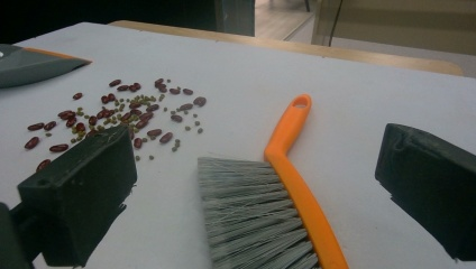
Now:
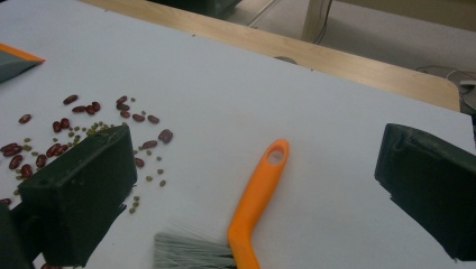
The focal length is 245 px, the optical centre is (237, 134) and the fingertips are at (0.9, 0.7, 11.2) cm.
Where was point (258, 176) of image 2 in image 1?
[287, 115]
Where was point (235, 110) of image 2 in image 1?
[259, 83]
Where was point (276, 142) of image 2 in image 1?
[300, 95]
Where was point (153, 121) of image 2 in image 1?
[187, 93]
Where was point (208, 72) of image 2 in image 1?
[232, 61]
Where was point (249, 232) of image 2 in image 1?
[286, 153]
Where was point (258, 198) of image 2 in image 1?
[290, 129]
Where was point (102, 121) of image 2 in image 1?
[143, 94]
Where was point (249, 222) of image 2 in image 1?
[285, 145]
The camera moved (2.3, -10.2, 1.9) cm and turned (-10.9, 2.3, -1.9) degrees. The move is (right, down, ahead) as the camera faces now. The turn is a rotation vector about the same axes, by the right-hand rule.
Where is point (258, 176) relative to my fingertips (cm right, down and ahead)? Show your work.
Same point in image 1: (287, 115)
Lens distortion: small
With the camera's turn undone = (287, 115) rotated by (10.9, -2.3, 1.9) degrees = (280, 69)
Parallax in y = 69 - 176 = -107 px
Pixels from centre = 69 - 134 = -65 px
Depth = (focal length * move down - pixels from centre * move ahead) / parallax = (245 * (-10.2) - (-65) * 1.9) / (-107) = (-2499 - (-123.5)) / (-107) = -2375.5 / (-107) = 22.2 cm
Right of the camera = (x - centre x) * depth / focal length = (258 - 237) * 22.2 / 245 = 1.9 cm
Down from the camera = (y - centre y) * depth / focal length = (176 - 134) * 22.2 / 245 = 3.8 cm
Offset = (right, down, depth) - fingertips = (1.9, 3.8, 22.2) - (0.9, 0.7, 11.2) = (1.0, 3.1, 11.0) cm
If I closed now, would that point be between the fingertips? no
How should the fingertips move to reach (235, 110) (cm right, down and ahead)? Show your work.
Same point in image 1: (259, 83)
Lens distortion: small
With the camera's turn undone = (259, 83) rotated by (10.9, -2.3, 1.9) degrees = (253, 33)
Parallax in y = 33 - 110 = -77 px
Pixels from centre = 33 - 134 = -101 px
Depth = (focal length * move down - pixels from centre * move ahead) / parallax = (245 * (-10.2) - (-101) * 1.9) / (-77) = (-2499 - (-191.9)) / (-77) = -2307.1 / (-77) = 30.0 cm
Right of the camera = (x - centre x) * depth / focal length = (235 - 237) * 30.0 / 245 = -0.2 cm
Down from the camera = (y - centre y) * depth / focal length = (110 - 134) * 30.0 / 245 = -2.9 cm
Offset = (right, down, depth) - fingertips = (-0.2, -2.9, 30.0) - (0.9, 0.7, 11.2) = (-1.1, -3.6, 18.8) cm
If I closed now, would that point be between the fingertips? no
